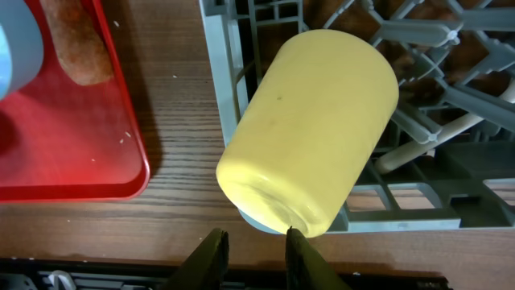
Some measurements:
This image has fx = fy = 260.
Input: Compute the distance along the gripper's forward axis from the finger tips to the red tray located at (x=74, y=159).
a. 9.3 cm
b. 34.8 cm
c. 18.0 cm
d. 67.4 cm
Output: c.
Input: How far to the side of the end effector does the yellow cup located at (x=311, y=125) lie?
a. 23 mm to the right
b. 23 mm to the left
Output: a.
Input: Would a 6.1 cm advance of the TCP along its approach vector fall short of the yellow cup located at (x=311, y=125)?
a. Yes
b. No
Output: b.
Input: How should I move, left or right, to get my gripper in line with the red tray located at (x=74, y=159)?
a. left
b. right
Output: a.
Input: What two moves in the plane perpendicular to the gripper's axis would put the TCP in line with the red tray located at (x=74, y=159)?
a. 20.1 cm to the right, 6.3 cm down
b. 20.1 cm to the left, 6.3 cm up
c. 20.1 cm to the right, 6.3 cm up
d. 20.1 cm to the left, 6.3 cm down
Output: d.
